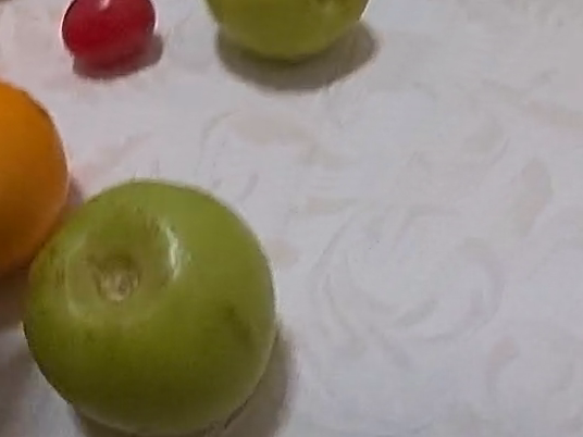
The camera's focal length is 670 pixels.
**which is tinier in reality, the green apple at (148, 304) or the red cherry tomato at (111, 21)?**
the red cherry tomato

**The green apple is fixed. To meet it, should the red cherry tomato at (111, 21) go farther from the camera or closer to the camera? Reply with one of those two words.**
closer

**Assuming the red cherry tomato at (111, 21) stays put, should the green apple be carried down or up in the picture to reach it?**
up

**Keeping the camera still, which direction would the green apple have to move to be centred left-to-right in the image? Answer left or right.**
right

